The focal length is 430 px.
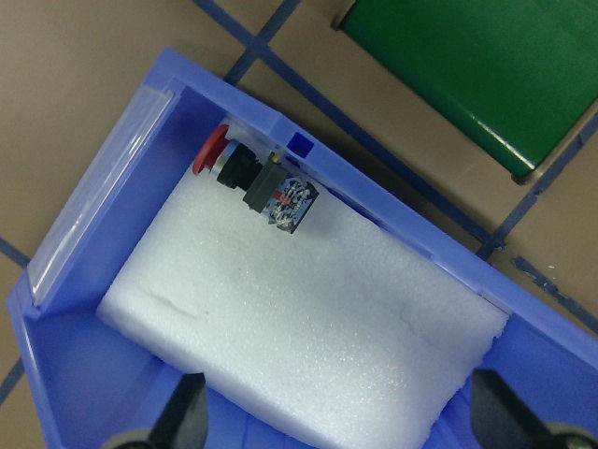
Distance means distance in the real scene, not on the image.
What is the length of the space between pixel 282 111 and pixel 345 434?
0.25m

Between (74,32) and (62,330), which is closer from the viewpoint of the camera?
(62,330)

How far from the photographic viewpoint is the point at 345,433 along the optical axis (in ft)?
1.06

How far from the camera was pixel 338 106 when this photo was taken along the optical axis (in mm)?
330

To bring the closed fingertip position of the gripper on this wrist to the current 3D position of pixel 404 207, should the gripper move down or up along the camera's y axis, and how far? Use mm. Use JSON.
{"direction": "up", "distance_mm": 66}

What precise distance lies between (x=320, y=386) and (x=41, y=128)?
0.28m

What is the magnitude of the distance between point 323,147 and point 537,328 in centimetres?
13.8

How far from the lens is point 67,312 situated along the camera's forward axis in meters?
0.30

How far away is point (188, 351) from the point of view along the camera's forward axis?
31.6 cm

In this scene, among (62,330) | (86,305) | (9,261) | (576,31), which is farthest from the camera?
(9,261)

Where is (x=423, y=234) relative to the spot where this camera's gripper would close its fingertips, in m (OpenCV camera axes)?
(0.045, -0.054, 0.045)

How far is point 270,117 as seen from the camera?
19.8 centimetres

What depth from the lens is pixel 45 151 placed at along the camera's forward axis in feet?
1.07

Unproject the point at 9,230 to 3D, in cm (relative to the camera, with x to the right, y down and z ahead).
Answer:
(-22.5, 0.3, 33.4)

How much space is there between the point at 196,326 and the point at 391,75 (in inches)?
9.29

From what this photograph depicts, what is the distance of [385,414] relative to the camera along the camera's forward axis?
1.057 ft

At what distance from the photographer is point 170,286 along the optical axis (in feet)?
1.03

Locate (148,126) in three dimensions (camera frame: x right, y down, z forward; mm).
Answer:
(-93, -60, 263)

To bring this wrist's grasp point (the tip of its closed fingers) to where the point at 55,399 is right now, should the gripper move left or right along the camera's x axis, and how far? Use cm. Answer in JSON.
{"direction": "left", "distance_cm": 14.8}

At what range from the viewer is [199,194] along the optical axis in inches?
12.16

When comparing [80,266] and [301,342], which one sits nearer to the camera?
[80,266]

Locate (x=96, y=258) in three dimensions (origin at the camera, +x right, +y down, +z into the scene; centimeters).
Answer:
(-13.6, 2.2, 28.8)

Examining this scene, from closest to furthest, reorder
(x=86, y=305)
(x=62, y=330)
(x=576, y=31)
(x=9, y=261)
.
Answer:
(x=576, y=31)
(x=62, y=330)
(x=86, y=305)
(x=9, y=261)

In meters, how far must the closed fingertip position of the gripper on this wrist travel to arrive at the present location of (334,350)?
0.16

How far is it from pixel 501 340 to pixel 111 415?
26.8cm

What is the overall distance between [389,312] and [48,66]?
31.0cm
